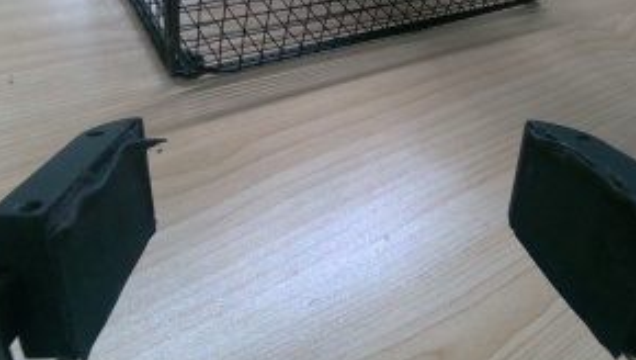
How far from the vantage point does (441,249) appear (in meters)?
0.232

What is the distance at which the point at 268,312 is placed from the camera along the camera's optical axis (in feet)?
0.642

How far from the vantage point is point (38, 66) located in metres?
0.242

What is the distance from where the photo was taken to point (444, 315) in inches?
8.35

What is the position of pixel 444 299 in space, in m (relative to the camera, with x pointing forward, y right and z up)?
(0.216, 0.056, -0.053)

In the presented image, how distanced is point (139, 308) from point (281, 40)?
0.181m

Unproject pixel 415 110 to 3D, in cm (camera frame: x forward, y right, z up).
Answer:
(28.4, 5.8, 4.1)

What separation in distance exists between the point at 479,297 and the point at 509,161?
9.3cm

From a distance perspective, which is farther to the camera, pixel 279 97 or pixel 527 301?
pixel 279 97

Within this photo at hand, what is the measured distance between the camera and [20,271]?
0.225 ft

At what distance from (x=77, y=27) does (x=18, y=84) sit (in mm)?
53

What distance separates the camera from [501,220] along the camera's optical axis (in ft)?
0.820

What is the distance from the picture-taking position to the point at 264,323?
0.193 meters

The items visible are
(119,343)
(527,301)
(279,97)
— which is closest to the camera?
(119,343)

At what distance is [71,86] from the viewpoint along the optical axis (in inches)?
9.42

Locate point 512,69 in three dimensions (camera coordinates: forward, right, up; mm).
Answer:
(331, 135, 77)

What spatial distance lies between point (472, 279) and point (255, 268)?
101 mm

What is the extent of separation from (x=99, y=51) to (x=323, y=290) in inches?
7.04

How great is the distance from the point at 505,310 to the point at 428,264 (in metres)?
0.039

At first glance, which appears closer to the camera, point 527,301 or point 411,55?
point 527,301

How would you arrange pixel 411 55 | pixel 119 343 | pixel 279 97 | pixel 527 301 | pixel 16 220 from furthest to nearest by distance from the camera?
1. pixel 411 55
2. pixel 279 97
3. pixel 527 301
4. pixel 119 343
5. pixel 16 220

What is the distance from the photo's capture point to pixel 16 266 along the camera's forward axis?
6.8 centimetres

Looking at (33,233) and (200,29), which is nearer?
(33,233)
